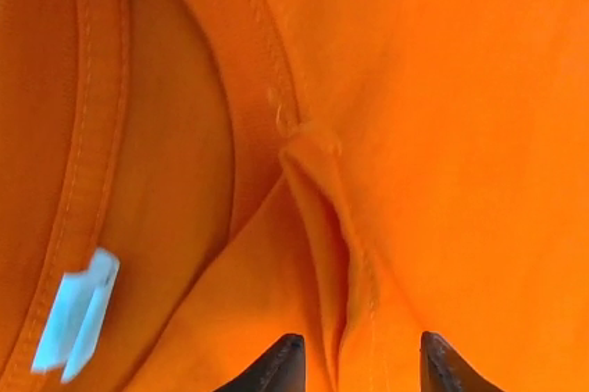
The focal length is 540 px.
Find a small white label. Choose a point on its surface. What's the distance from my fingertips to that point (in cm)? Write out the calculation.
Where the fingertips would meet: pixel (360, 346), depth ~ 14.9 cm
Small white label: pixel (75, 310), depth ~ 14.3 cm
Forward = object depth - fingertip depth = 14.3 - 14.9 = -0.6 cm
Right of the fingertips ~ -7.5 cm
Down from the fingertips ~ -1.0 cm
Distance = sqrt(forward**2 + right**2 + down**2) = sqrt((-0.6)**2 + (-7.5)**2 + (-1.0)**2) = 7.6 cm
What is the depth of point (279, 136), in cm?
14.7
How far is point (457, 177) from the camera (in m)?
0.17
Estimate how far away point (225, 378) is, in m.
0.17
